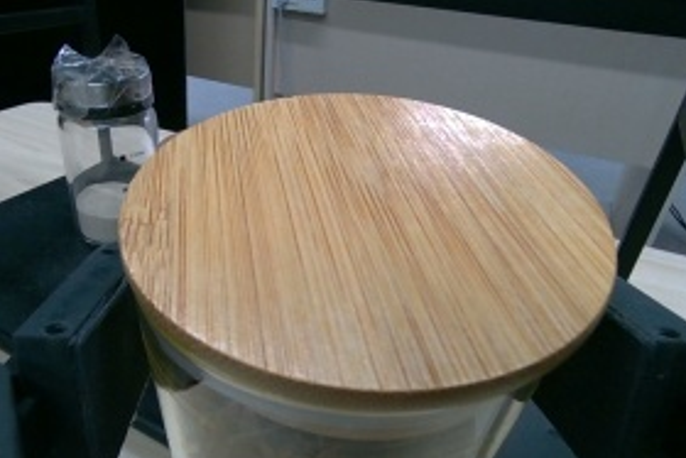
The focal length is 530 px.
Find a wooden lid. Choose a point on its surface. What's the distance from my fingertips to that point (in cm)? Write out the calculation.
Where the fingertips would meet: at (323, 264), depth ≈ 11.2 cm
Wooden lid: at (366, 246), depth ≈ 5.8 cm
Ahead = object depth - fingertip depth = 5.8 - 11.2 = -5.4 cm
Right of the fingertips ≈ 0.0 cm
Down from the fingertips ≈ -0.5 cm
Total distance = √(ahead² + right² + down²) = √((-5.4)² + 0.0² + (-0.5)²) = 5.4 cm
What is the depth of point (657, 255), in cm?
39.5
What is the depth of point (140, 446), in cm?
23.0
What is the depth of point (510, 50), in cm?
140.3
